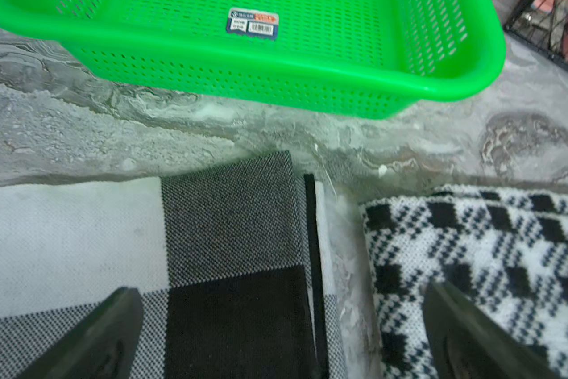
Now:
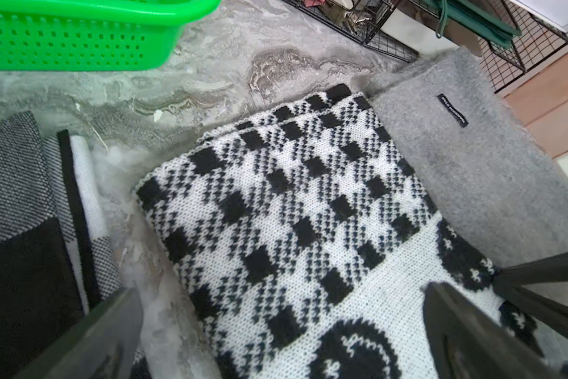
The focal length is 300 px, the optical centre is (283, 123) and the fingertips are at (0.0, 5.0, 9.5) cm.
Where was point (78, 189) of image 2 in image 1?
[318, 238]
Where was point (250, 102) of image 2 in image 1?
[481, 175]
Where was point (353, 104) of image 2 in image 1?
out of view
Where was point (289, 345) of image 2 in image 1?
out of view
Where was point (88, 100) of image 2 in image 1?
[324, 142]
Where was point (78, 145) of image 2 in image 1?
[319, 191]
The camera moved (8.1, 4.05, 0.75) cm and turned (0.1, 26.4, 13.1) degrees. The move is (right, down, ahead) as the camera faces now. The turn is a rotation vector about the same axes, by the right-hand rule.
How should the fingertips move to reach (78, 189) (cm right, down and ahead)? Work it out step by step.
Same point in image 1: (318, 238)
Lens distortion: small
With the camera's turn undone = (318, 238) rotated by (-0.1, -26.4, -13.1) degrees = (204, 248)
Parallax in x = 204 − 78 = 126 px
Pixels from centre = 204 − 283 = -79 px
Depth = (focal length × move right − pixels from centre × move ahead) ÷ parallax = (300 × 8.1 − (-79) × 0.75) ÷ 126 = (2430 − (-59.25)) ÷ 126 = 2489.25 ÷ 126 = 19.8 cm
Right of the camera ≈ -13.5 cm
Down from the camera ≈ 4.0 cm
Offset = (right, down, depth) − fingertips = (-13.5, 4.0, 19.8) − (0.0, 5.0, 9.5) = (-13.5, -1.0, 10.3) cm
Between the fingers? no
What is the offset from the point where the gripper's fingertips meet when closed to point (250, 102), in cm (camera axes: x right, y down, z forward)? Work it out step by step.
Same point in image 1: (481, 175)
Lens distortion: small
With the camera's turn undone = (481, 175) rotated by (-0.1, -26.4, -13.1) degrees = (326, 143)
Parallax in x = 326 − 250 = 76 px
Pixels from centre = 326 − 283 = 43 px
Depth = (focal length × move right − pixels from centre × move ahead) ÷ parallax = (300 × 8.1 − 43 × 0.75) ÷ 76 = (2430 − 32.25) ÷ 76 = 2397.75 ÷ 76 = 31.5 cm
Right of the camera = (x − centre x) × depth ÷ focal length = (250 − 283) × 31.5 ÷ 300 = -3.5 cm
Down from the camera = (y − centre y) × depth ÷ focal length = (102 − 123) × 31.5 ÷ 300 = -2.2 cm
Offset = (right, down, depth) − fingertips = (-3.5, -2.2, 31.5) − (0.0, 5.0, 9.5) = (-3.5, -7.2, 22.0) cm
Between the fingers? no
